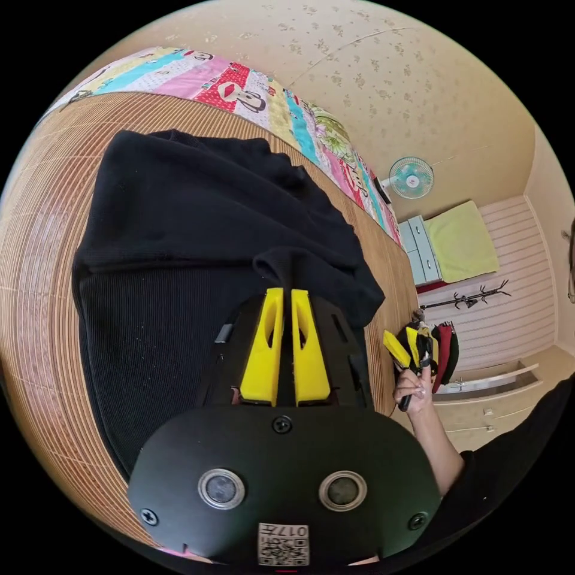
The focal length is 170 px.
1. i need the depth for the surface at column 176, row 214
Maybe 14.0 cm.
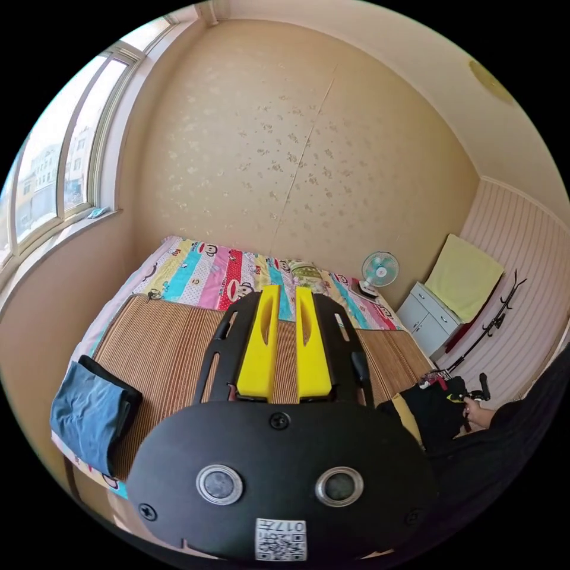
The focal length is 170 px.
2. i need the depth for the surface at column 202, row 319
Maybe 74.9 cm.
